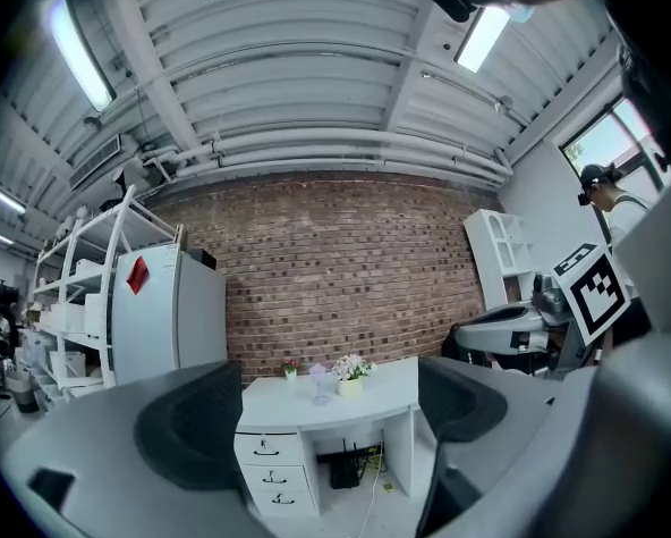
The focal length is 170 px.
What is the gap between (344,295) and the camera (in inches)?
50.28

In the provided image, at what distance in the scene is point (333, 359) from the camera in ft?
3.716

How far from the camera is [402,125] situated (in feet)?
4.770

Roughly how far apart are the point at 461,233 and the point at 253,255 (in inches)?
81.69

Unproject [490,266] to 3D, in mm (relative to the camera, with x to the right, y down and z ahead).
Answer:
(1461, -42, 1271)

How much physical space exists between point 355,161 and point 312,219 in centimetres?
71.8

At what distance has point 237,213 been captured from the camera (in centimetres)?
139.1

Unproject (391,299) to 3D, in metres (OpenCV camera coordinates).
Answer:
(0.449, 0.240, 1.308)

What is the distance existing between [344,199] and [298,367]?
4.757 ft

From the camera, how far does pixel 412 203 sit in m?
1.607

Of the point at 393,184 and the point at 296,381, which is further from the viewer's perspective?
the point at 393,184

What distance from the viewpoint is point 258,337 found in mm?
1099

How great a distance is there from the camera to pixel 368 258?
54.52 inches

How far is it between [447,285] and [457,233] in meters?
0.636

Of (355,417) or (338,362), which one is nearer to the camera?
(355,417)

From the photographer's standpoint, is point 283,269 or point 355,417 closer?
point 355,417

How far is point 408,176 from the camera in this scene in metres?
1.725
